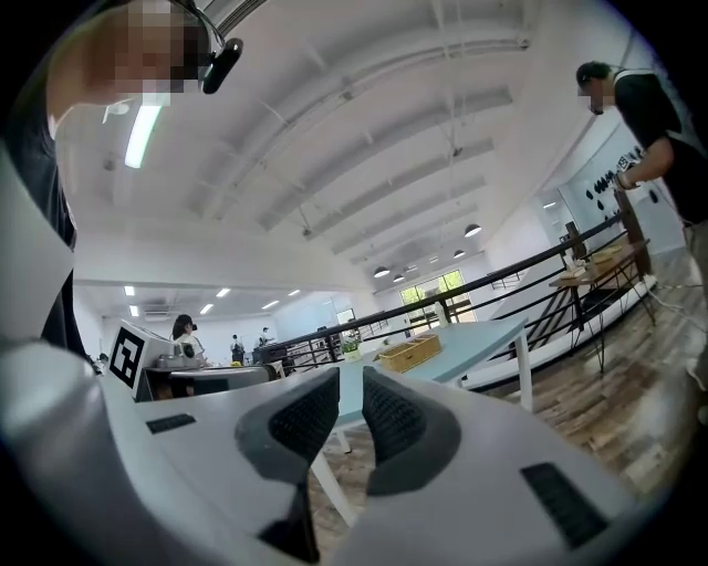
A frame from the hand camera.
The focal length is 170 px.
How much extra depth does the surface at 395,188 have over the wicker box at 409,355? Reply in plain English. Depth difference is 3.0 m.
Estimate the camera's range to the surface at 222,163. Reply in plain English. Somewhere near 1.6 m.
Measure the surface at 219,266 to the surface at 395,188, straight line. Reply in plain English. Looks like 4.1 m.
